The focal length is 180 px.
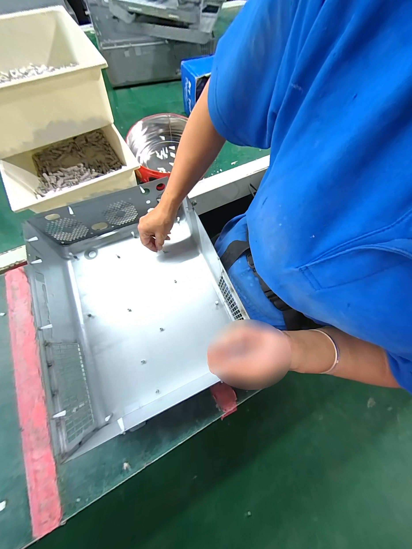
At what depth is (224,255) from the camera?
0.359 metres

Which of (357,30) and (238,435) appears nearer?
(357,30)

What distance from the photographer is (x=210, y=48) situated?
64.3 centimetres

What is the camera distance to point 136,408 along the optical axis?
33.9 centimetres

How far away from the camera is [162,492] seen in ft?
2.404

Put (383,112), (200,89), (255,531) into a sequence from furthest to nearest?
(255,531) > (200,89) > (383,112)

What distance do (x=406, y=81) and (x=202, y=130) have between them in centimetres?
25.8

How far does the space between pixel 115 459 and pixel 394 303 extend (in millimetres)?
470

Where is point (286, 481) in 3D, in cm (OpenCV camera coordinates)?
(42.9, 110.1, 94.1)

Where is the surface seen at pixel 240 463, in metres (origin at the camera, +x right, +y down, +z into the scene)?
(0.163, 0.893, 0.834)

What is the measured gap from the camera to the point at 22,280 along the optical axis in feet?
1.350

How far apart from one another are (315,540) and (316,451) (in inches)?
14.02

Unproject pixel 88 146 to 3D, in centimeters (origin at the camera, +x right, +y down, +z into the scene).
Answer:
(-37.9, -41.5, 57.2)

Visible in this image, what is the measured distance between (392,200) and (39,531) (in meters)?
0.612

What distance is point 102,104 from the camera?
0.416 meters

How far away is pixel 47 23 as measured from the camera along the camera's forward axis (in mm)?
411

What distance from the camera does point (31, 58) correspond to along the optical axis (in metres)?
0.441

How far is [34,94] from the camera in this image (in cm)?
33.5

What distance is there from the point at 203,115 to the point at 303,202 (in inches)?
9.43

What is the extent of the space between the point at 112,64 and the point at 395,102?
0.908 meters

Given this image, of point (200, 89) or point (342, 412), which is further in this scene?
point (342, 412)

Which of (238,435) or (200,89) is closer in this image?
(200,89)

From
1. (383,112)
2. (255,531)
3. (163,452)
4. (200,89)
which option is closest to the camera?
(383,112)
